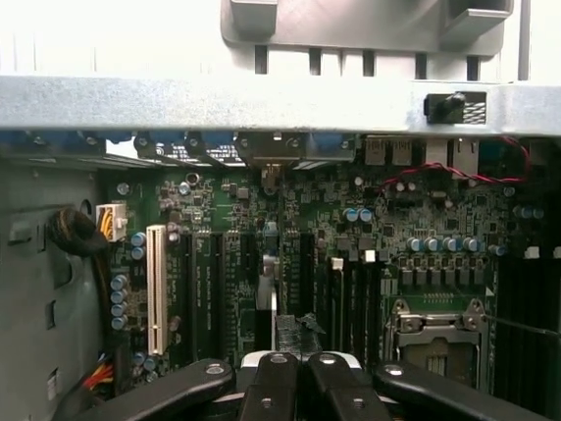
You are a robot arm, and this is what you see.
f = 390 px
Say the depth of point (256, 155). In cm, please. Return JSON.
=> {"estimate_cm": 15.7}
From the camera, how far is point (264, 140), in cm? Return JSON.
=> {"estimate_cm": 15.6}
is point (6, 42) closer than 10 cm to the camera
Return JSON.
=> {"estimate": false}
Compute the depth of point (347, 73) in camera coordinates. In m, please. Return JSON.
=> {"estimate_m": 0.285}
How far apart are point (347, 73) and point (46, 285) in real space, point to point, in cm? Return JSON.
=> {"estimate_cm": 23.8}
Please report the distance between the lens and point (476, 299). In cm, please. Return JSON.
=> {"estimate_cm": 27.8}
